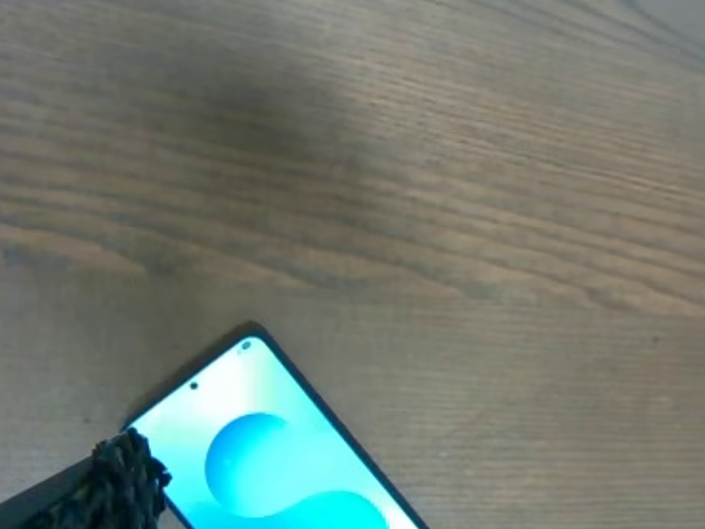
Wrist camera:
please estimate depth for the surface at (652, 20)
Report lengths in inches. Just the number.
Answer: 17.1
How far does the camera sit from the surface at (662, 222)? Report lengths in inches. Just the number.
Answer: 15.1
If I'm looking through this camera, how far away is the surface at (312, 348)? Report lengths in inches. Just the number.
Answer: 12.2
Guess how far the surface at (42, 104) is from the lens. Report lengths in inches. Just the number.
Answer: 12.4
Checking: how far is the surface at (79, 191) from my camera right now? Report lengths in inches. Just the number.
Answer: 12.1
